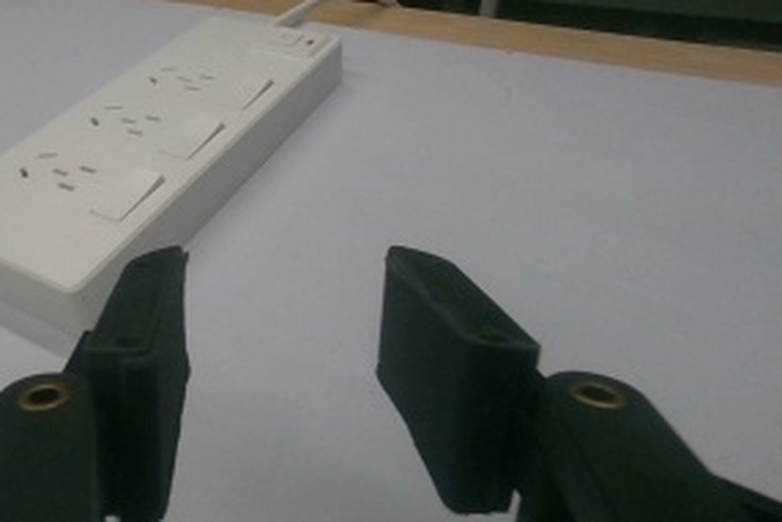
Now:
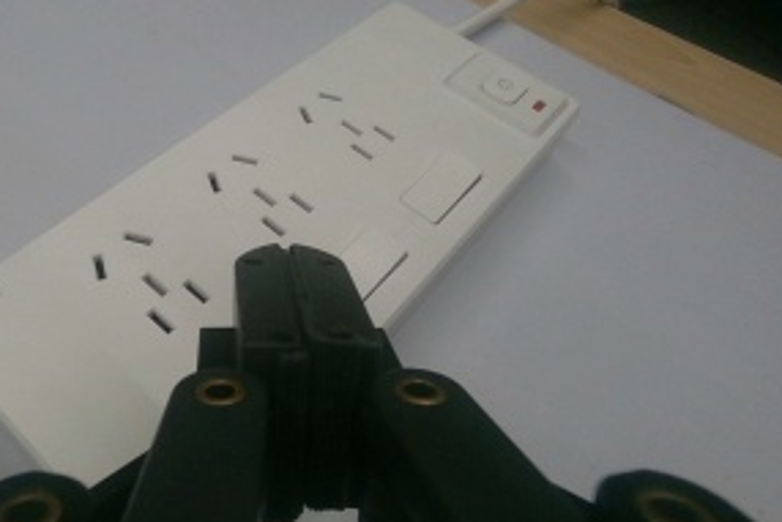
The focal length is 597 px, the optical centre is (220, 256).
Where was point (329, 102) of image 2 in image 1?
[168, 71]
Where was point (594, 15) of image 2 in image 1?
[380, 11]
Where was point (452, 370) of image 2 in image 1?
[281, 198]
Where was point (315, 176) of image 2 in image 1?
[161, 105]
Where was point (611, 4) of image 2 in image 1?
[393, 4]
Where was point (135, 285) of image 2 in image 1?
[47, 175]
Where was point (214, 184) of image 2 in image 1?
[95, 122]
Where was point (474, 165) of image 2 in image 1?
[266, 78]
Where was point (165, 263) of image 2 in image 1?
[66, 162]
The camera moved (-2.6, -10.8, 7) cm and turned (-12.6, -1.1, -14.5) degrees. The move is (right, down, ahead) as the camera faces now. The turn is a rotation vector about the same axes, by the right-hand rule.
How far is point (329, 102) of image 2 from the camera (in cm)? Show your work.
Match in image 1: (168, 71)
Lens distortion: small
With the camera's turn undone = (168, 71) rotated by (12.6, 1.1, 14.5) degrees = (245, -91)
Shift in y = -91 − 102 = -193 px
Pixels from centre = -91 − 256 = -347 px
Depth = (focal length × move down − pixels from centre × move ahead) / shift = (597 × (-10.8) − (-347) × 7) / (-193) = (-6447.6 − (-2429)) / (-193) = -4018.6 / (-193) = 20.8 cm
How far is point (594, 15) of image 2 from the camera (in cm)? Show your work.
Match in image 1: (380, 11)
Lens distortion: small
With the camera's turn undone = (380, 11) rotated by (12.6, 1.1, 14.5) degrees = (493, -103)
Shift in y = -103 − 15 = -118 px
Pixels from centre = -103 − 256 = -359 px
Depth = (focal length × move down − pixels from centre × move ahead) / shift = (597 × (-10.8) − (-359) × 7) / (-118) = (-6447.6 − (-2513)) / (-118) = -3934.6 / (-118) = 33.3 cm
